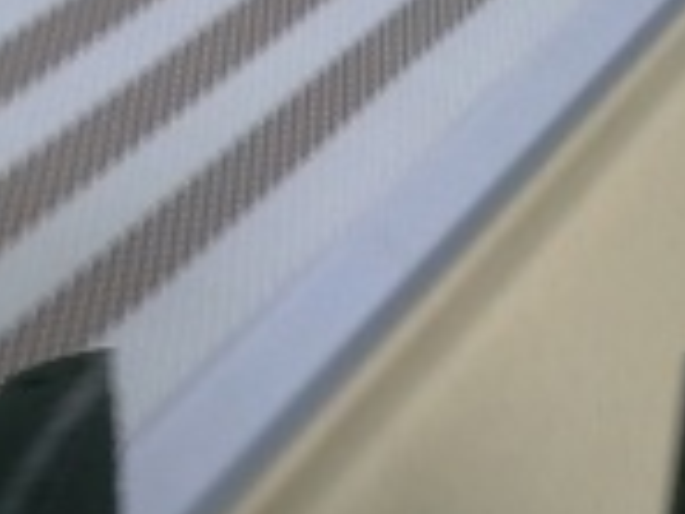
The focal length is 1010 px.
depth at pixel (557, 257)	17.6cm.
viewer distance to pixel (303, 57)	19.7cm.
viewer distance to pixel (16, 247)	16.0cm.
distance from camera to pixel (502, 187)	18.6cm.
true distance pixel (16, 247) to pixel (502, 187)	8.6cm.
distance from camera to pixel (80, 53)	18.7cm.
